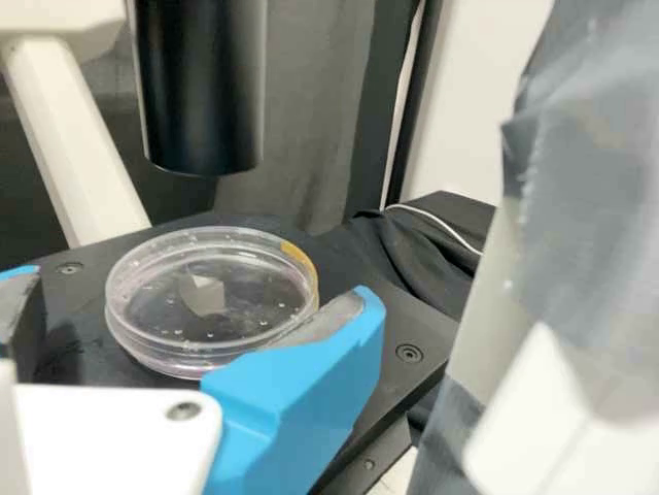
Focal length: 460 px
**Question:** distance from the spot at column 442, row 438 to the spot at column 181, row 117? Answer in cm.
**Answer:** 11.8 cm

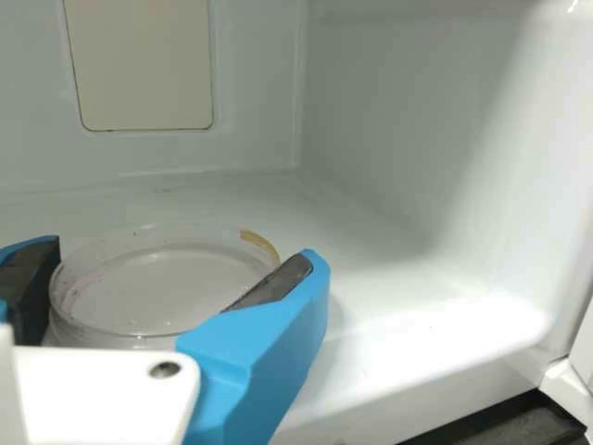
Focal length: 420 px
**Question:** distance from the spot at column 461, row 247 to the spot at column 374, row 218? Answer in cm.
**Answer:** 7.3 cm

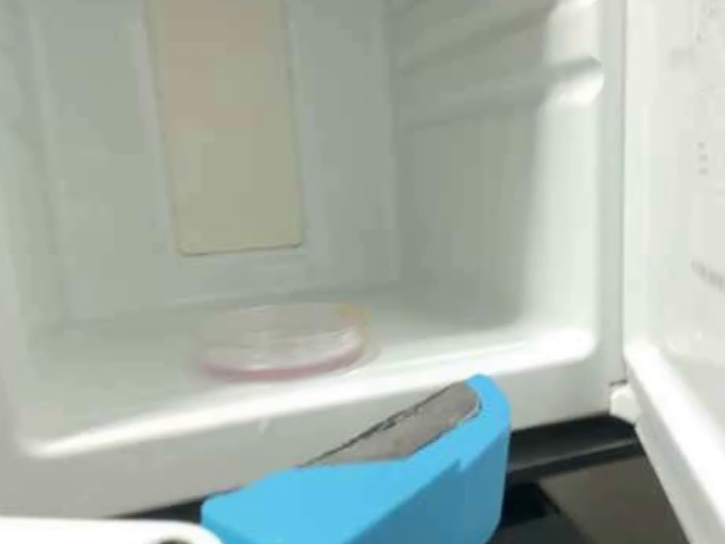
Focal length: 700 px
**Question:** distance from the spot at column 719, row 435 to the spot at column 289, row 5? Answer in cm.
**Answer:** 43.3 cm

